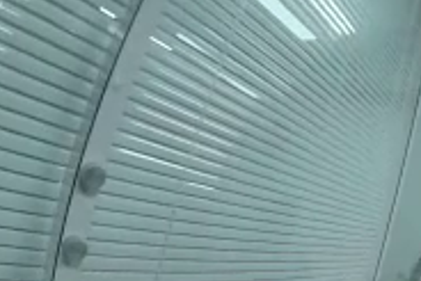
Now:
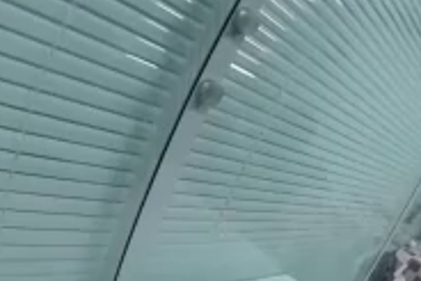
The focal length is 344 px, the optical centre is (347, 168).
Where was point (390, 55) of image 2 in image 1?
[287, 148]
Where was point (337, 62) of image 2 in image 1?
[222, 173]
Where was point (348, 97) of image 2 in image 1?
[249, 200]
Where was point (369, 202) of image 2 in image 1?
out of view
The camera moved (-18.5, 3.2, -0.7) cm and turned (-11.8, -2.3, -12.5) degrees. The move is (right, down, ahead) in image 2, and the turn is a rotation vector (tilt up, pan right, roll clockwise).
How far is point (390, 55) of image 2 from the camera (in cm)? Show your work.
Same point in image 1: (287, 148)
Lens distortion: small
Corrected for the turn = (287, 148) rotated by (11.8, 2.3, 12.5) degrees = (313, 64)
Parallax in x = 313 - 390 = -77 px
Pixels from centre = 313 - 347 = -34 px
Depth = (focal length × move right - pixels from centre × move ahead) / parallax = (344 × (-18.5) - (-34) × (-0.7)) / (-77) = (-6364 - 23.8) / (-77) = -6387.8 / (-77) = 83.0 cm
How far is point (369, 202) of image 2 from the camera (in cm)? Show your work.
Same point in image 1: out of view, so can't triangulate
Estimated depth ≈ 116.7 cm
